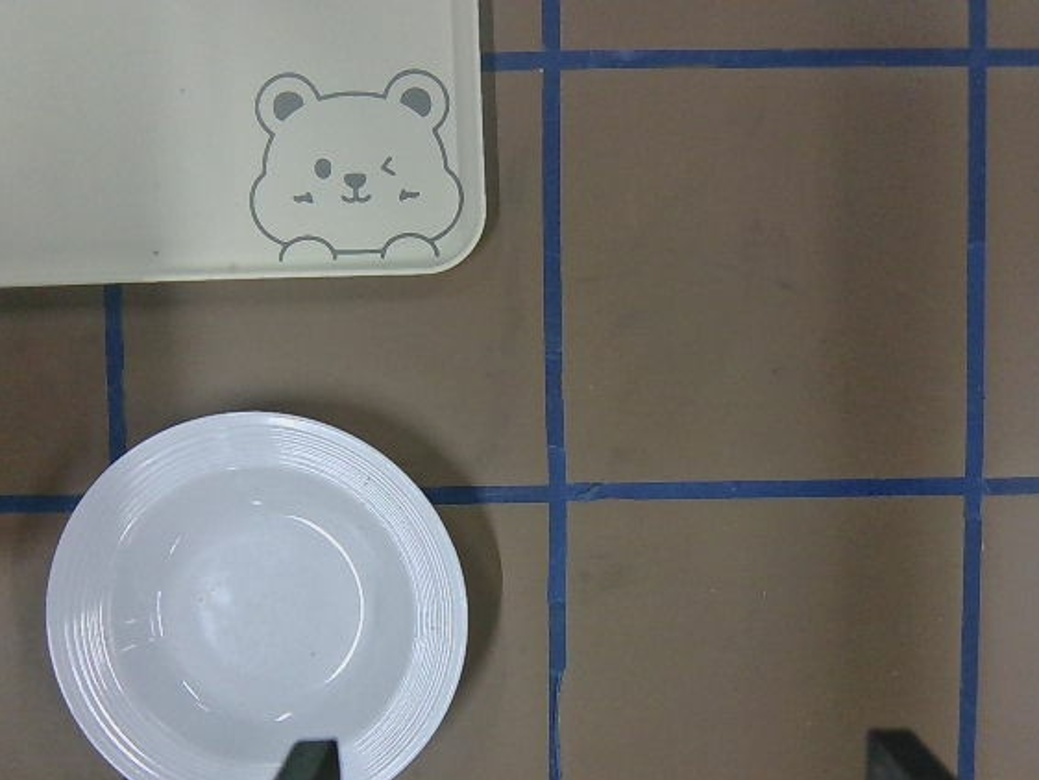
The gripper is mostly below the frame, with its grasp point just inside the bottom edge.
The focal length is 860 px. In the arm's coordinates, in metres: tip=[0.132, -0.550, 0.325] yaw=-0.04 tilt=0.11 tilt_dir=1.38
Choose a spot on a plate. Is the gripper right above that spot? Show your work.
Plate: pixel (257, 638)
Spot straight below the gripper: (548, 546)
Offset right in the picture ≈ -0.165 m
Offset up in the picture ≈ -0.048 m
Picture right, in the arm's axes = (cos(yaw), sin(yaw)) = (cos(-0.04), sin(-0.04)) = (0.999, -0.040)
Picture up, in the arm's axes = (-sin(yaw), cos(yaw)) = (0.040, 0.999)
Move = offset right × picture right + offset up × picture up = -0.165 × (0.999, -0.040) + (-0.048) × (0.040, 0.999) = (-0.167, -0.041) m
Target = tip + move = (0.132, -0.550) + (-0.167, -0.041) = (-0.035, -0.591) m
Length of the move = √((-0.167)² + (-0.041)²) = 0.172 m
Lined up (within 0.02 m)? 0.172 ≥ 0.02, so no
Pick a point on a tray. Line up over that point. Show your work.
Tray: pixel (124, 148)
Spot straight below the gripper: (548, 546)
Offset right in the picture ≈ -0.228 m
Offset up in the picture ≈ 0.225 m
Picture right, in the arm's axes = (cos(yaw), sin(yaw)) = (cos(-0.04), sin(-0.04)) = (0.999, -0.040)
Picture up, in the arm's axes = (-sin(yaw), cos(yaw)) = (0.040, 0.999)
Move = offset right × picture right + offset up × picture up = -0.228 × (0.999, -0.040) + 0.225 × (0.040, 0.999) = (-0.219, 0.234) m
Target = tip + move = (0.132, -0.550) + (-0.219, 0.234) = (-0.087, -0.316) m
Length of the move = √((-0.219)² + 0.234²) = 0.320 m
Lined up to begin with (within 0.02 m)? 0.320 ≥ 0.02, so no
